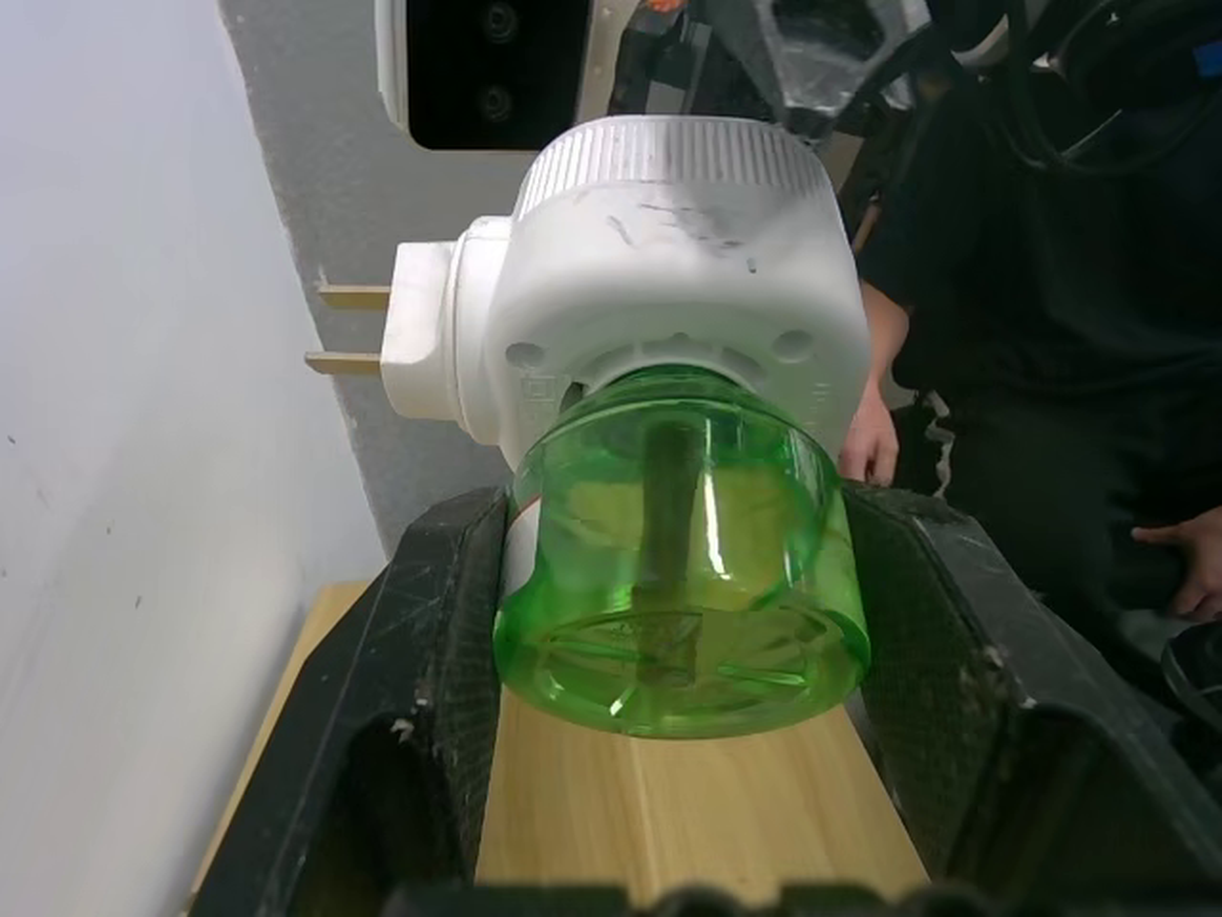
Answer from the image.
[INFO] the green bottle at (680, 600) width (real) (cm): 3.7
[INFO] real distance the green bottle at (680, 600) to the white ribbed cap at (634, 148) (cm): 6.2
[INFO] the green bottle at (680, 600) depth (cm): 6.9
